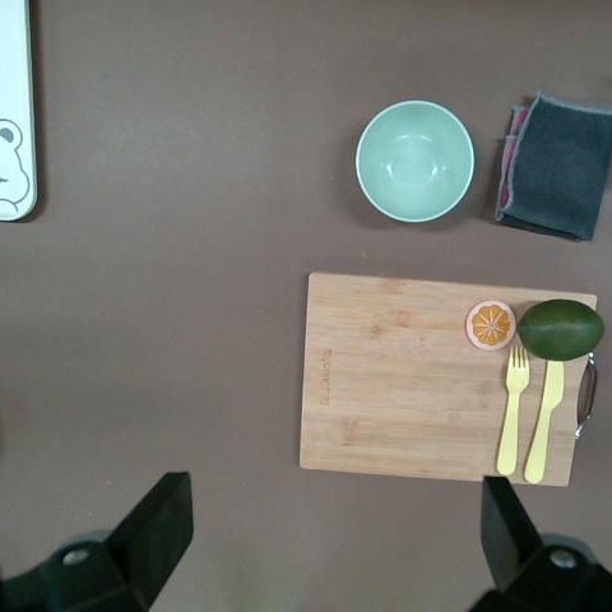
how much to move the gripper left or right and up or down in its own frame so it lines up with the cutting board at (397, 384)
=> right: 0.042 meters, down: 0.078 meters
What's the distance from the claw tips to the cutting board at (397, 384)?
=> 0.421 meters
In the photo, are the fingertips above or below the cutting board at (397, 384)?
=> below
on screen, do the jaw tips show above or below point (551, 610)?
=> above
